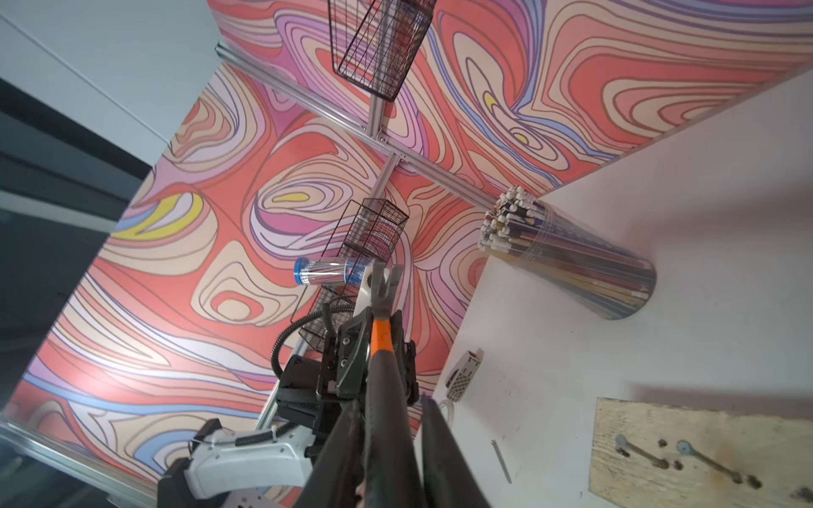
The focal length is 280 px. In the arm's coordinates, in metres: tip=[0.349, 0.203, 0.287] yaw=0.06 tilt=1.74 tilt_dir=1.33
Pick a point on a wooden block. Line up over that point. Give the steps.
Wooden block: at (665, 487)
Going straight down, the gripper lands at: (394, 416)
Error right in the image ≈ -0.005 m (measured in the arm's xy plane; from this camera angle, the point appears right of the landing spot)
Error up in the image ≈ 0.105 m (measured in the arm's xy plane; from this camera angle, the point appears below the landing spot)
Image right, in the arm's axes = (cos(yaw), sin(yaw)) = (cos(0.06), sin(0.06)) = (0.998, 0.060)
Image up, in the arm's axes = (-sin(yaw), cos(yaw)) = (-0.060, 0.998)
Move = error right × image right + error up × image up = -0.005 × (0.998, 0.060) + 0.105 × (-0.060, 0.998) = (-0.011, 0.104) m
Target = tip + move = (0.349, 0.203) + (-0.011, 0.104) = (0.338, 0.307) m
Length of the move = √((-0.011)² + 0.104²) = 0.105 m
Already lined up (within 0.02 m)? 0.105 ≥ 0.02, so no
